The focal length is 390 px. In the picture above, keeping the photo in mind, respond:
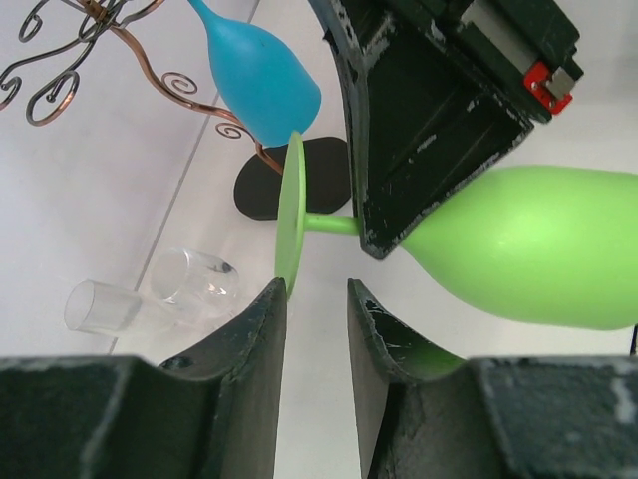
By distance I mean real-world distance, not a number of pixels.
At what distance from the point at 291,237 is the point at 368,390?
93mm

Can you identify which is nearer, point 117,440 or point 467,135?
point 117,440

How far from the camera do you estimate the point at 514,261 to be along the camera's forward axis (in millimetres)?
166

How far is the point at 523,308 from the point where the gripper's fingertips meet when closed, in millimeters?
100

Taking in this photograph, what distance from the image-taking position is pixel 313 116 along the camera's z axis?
370 millimetres

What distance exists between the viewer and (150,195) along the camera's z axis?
739mm

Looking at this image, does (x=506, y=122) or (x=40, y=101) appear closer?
(x=506, y=122)

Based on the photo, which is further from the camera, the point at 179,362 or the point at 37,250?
the point at 37,250

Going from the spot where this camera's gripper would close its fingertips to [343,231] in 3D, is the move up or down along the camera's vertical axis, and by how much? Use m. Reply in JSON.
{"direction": "up", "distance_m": 0.023}

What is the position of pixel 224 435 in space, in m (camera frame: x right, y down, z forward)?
(-0.015, 0.030, 0.059)

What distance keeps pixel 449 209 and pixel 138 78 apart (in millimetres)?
696

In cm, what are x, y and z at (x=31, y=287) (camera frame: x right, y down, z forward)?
(-45.4, 7.5, 60.0)

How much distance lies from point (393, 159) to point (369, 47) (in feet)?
0.14

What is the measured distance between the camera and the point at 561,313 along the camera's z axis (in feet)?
0.58

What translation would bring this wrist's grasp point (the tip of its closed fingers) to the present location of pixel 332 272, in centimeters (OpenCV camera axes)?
(1.6, 2.4, 35.7)

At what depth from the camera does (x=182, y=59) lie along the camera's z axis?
0.74 m

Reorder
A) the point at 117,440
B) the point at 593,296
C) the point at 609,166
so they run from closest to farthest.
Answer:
the point at 117,440
the point at 593,296
the point at 609,166

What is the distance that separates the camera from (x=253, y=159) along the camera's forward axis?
63.4cm

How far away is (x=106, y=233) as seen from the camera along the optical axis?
68.2cm

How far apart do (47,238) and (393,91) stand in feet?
2.17

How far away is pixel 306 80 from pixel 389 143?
24.3cm

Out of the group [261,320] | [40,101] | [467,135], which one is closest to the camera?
[261,320]

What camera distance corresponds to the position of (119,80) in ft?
2.15

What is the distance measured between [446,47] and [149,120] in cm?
70.8

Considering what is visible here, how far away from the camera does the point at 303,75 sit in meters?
0.36

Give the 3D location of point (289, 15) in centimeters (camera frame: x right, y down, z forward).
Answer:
(-6.3, -43.8, 75.1)

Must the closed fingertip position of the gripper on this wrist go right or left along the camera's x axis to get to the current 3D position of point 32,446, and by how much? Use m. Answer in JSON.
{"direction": "left", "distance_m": 0.021}
